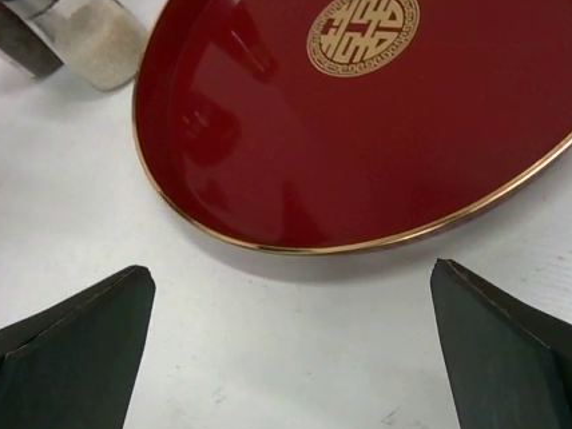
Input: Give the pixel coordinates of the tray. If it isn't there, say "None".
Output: (x=279, y=135)
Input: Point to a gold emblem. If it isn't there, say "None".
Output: (x=362, y=28)
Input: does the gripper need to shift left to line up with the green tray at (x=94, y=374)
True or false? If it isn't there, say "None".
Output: None
